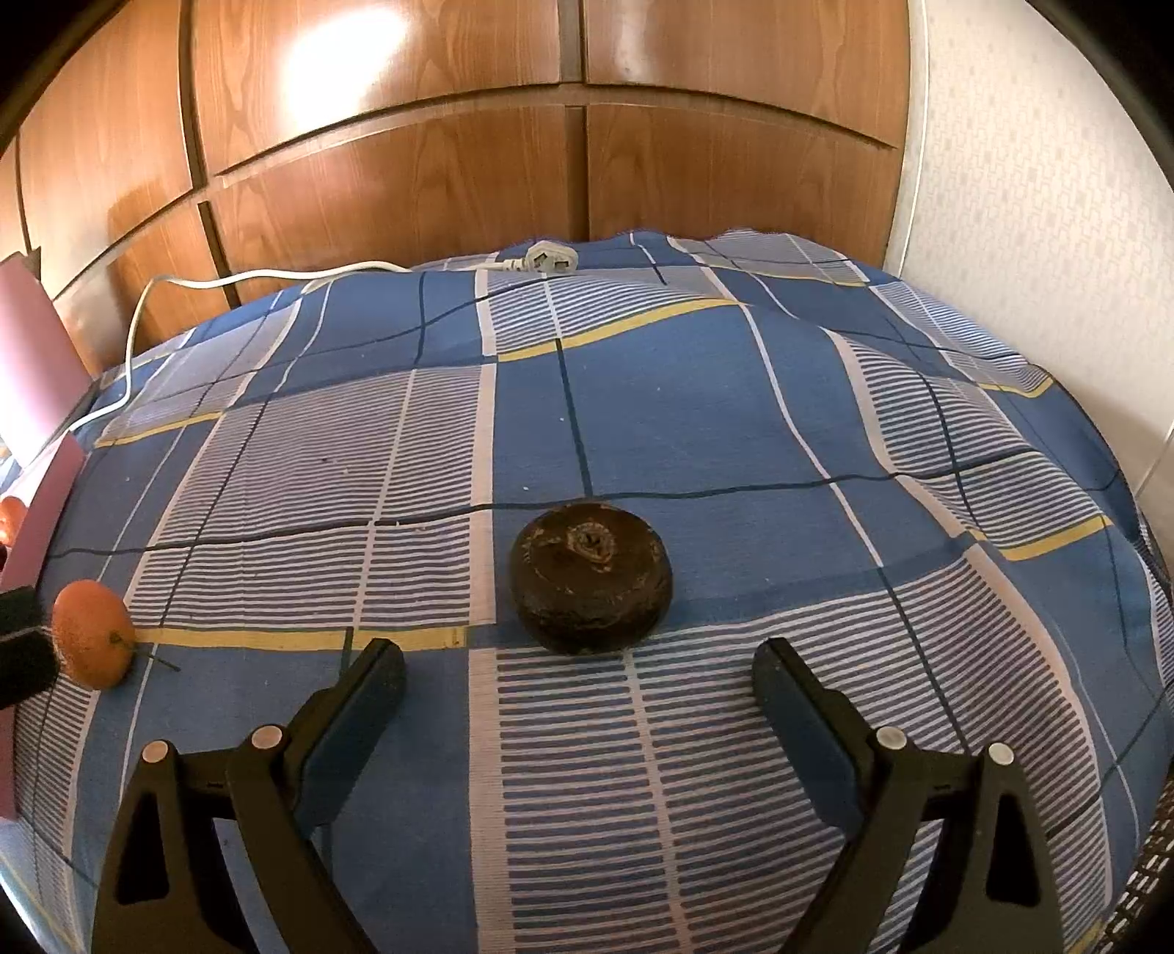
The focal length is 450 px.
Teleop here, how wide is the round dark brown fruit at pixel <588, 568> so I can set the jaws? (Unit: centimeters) 4.0 cm
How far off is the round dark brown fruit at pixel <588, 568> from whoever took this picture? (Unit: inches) 4.2 in
